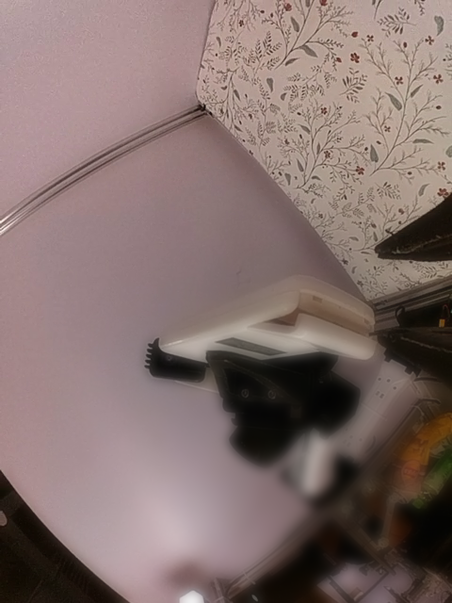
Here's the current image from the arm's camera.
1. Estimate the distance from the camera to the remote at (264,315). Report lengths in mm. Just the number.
120
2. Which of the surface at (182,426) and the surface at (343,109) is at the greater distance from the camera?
surface at (182,426)
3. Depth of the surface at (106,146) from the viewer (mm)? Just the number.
714
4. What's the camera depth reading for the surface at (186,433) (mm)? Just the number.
644
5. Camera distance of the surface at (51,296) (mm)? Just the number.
651
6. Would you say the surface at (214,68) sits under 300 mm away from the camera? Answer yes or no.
no
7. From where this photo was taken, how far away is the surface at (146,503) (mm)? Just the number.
593
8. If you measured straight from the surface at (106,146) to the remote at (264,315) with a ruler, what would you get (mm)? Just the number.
777
